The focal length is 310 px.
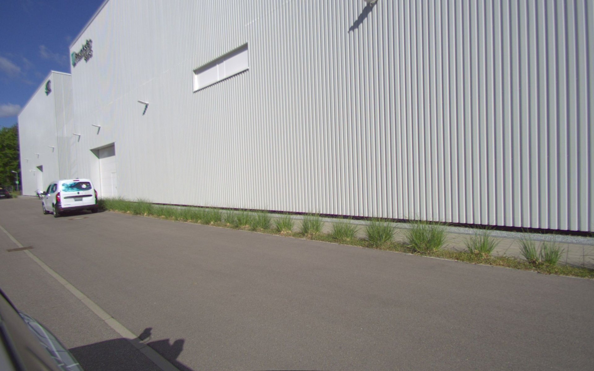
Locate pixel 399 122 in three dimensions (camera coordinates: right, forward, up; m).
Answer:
(2.81, 8.06, 1.56)

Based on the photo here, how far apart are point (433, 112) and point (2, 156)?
88.4 m

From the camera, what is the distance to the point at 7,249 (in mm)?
8478

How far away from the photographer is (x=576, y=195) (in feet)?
19.1

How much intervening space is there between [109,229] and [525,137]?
12.7 m

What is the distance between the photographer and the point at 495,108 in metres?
6.64

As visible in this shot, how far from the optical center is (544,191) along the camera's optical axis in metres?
6.16

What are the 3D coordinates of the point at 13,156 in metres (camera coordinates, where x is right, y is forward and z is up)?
(-60.63, 67.06, 5.81)

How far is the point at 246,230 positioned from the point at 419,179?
4824 millimetres

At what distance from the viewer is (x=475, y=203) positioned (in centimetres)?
700

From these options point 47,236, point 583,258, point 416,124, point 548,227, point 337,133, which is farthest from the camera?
point 47,236

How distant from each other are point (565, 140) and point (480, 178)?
5.17 ft

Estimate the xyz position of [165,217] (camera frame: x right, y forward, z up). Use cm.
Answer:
(-486, 1184, -125)

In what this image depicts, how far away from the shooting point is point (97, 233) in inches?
400

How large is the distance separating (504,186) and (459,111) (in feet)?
6.19

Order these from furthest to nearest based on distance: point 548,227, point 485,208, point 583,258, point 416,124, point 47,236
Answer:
point 47,236
point 416,124
point 485,208
point 548,227
point 583,258

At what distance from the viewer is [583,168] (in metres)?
5.75

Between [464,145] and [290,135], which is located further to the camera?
[290,135]

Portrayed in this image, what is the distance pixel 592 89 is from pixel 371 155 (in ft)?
14.9

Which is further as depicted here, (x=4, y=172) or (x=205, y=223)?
(x=4, y=172)

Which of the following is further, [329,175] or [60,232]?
[60,232]

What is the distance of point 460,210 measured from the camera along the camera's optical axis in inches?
282

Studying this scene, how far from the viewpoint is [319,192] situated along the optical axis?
32.6 feet
